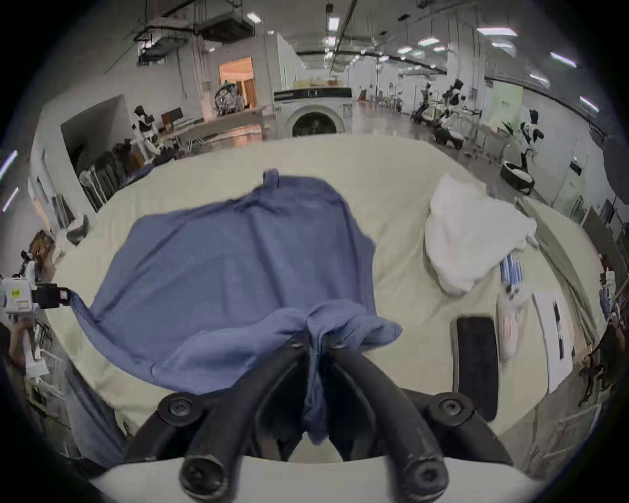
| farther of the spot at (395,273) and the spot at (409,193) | the spot at (409,193) |
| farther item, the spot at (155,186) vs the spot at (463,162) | the spot at (463,162) |
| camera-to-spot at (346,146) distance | 66 cm |
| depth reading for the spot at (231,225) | 37 cm |
